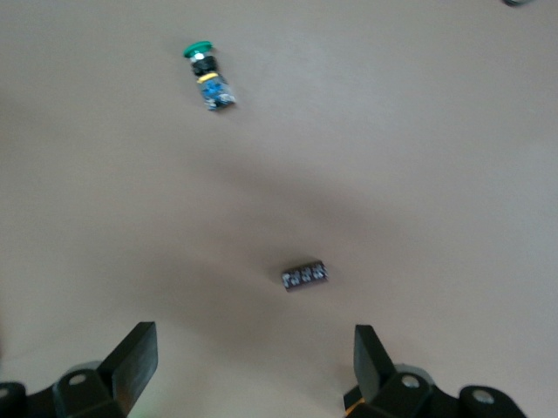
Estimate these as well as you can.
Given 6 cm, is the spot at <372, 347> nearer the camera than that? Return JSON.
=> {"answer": false}
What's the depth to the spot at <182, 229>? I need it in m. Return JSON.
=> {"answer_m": 0.494}
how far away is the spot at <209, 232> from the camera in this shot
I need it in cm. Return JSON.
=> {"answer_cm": 49.3}
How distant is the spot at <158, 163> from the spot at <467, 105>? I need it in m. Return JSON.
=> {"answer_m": 0.420}
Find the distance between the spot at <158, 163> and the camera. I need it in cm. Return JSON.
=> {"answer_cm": 47.2}
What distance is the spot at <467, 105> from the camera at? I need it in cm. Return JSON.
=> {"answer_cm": 43.1}
